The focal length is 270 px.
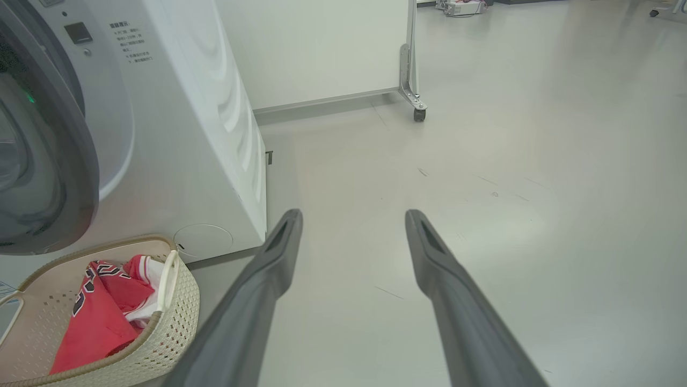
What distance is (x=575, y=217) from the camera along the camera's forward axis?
0.598 meters

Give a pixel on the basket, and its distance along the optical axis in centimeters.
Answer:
(177, 312), 42.0 centimeters

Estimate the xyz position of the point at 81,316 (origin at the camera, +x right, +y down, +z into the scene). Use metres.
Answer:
(-0.453, 0.180, 0.429)

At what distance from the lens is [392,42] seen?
0.923m

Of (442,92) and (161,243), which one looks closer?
(161,243)

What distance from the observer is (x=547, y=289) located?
48.7 cm

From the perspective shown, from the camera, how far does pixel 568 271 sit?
1.664 feet

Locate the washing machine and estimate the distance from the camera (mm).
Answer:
(188, 161), 415 mm

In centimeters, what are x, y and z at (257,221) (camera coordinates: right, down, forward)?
(-19.0, 1.8, 57.5)

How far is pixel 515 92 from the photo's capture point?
3.562 feet

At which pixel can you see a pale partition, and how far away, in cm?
(322, 48), 89.0 cm

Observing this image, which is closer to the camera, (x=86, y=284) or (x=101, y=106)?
(x=101, y=106)

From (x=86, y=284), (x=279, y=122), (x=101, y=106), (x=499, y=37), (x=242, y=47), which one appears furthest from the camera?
(x=499, y=37)

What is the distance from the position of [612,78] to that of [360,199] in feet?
4.387

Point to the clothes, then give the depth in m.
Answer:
[97, 328], 0.405 m

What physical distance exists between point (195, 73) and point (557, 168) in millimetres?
895

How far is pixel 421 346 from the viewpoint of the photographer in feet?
1.453

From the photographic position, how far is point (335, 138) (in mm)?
961

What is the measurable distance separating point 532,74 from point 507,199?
0.946 m

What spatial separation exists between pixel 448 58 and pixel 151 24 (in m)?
1.569

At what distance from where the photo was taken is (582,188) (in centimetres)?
66.0
